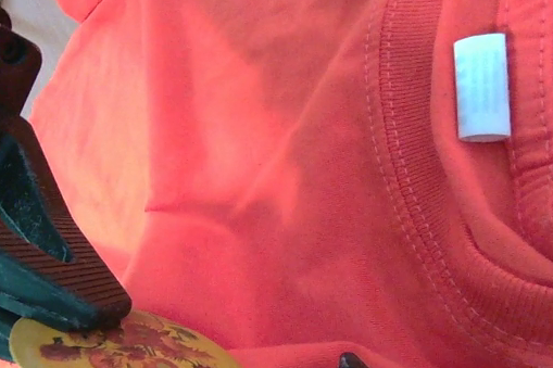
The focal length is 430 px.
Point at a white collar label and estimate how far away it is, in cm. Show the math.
Location: (482, 86)
Edge pixels: (478, 34), (484, 140)
Span in the image = √((484 - 478)² + (140 - 34)²) = 106 px
Actual span ≈ 2.7 cm
Distance from the camera = focal length · actual span / span in the image = 430 · 2.7 / 106 = 11.0 cm
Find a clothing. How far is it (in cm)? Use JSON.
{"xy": [271, 160], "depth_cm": 15.4}
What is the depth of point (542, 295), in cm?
9.0
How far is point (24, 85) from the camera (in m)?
0.13
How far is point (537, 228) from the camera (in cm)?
9.3
